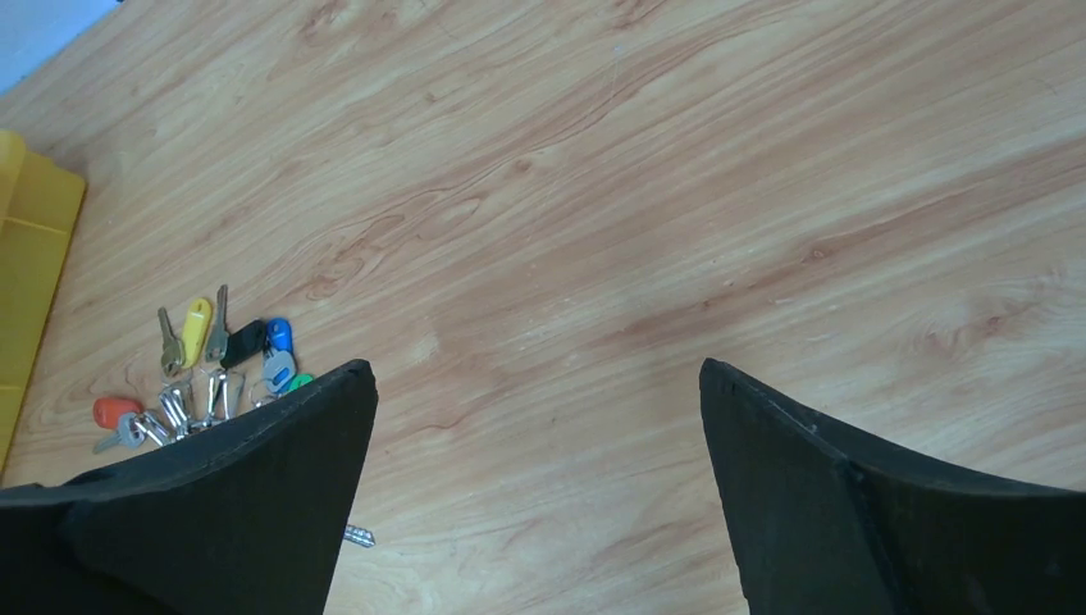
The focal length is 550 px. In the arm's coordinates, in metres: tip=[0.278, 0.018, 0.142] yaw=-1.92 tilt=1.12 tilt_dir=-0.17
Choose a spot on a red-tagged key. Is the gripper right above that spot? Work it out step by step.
Red-tagged key: pixel (110, 406)
Going straight down, the gripper lands at: (622, 394)
Offset right in the image: about -0.366 m
Offset up in the image: about -0.002 m
Image right, in the arm's axes = (cos(yaw), sin(yaw)) = (cos(-1.92), sin(-1.92)) = (-0.342, -0.940)
Image up, in the arm's axes = (-sin(yaw), cos(yaw)) = (0.940, -0.342)
Move = offset right * image right + offset up * image up = -0.366 * (-0.342, -0.940) + (-0.002) * (0.940, -0.342) = (0.123, 0.345) m
Target = tip + move = (0.278, 0.018) + (0.123, 0.345) = (0.401, 0.363) m
Length of the move = sqrt(0.123^2 + 0.345^2) = 0.366 m
Lined up (within 0.02 m)? 0.366 >= 0.02, so no
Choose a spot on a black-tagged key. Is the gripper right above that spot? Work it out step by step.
Black-tagged key: pixel (246, 340)
Going straight down, the gripper lands at: (622, 394)
Offset right in the image: about -0.242 m
Offset up in the image: about 0.039 m
Image right, in the arm's axes = (cos(yaw), sin(yaw)) = (cos(-1.92), sin(-1.92)) = (-0.342, -0.940)
Image up, in the arm's axes = (-sin(yaw), cos(yaw)) = (0.940, -0.342)
Move = offset right * image right + offset up * image up = -0.242 * (-0.342, -0.940) + 0.039 * (0.940, -0.342) = (0.119, 0.214) m
Target = tip + move = (0.278, 0.018) + (0.119, 0.214) = (0.397, 0.232) m
Length of the move = sqrt(0.119^2 + 0.214^2) = 0.245 m
Lined up (within 0.02 m)? 0.245 >= 0.02, so no
